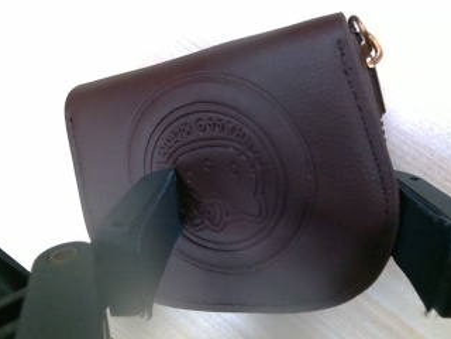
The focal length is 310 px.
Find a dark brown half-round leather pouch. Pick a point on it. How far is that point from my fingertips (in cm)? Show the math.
Where the fingertips would meet: at (273, 187), depth: about 11.2 cm
Dark brown half-round leather pouch: at (252, 113), depth: about 8.6 cm
Ahead = object depth - fingertip depth = 8.6 - 11.2 = -2.6 cm
Right of the fingertips: about -0.8 cm
Down from the fingertips: about -2.2 cm
Total distance = sqrt(ahead^2 + right^2 + down^2) = sqrt((-2.6)^2 + (-0.8)^2 + (-2.2)^2) = 3.5 cm
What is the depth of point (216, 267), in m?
0.10
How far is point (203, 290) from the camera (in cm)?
10.9
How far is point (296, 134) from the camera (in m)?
0.09
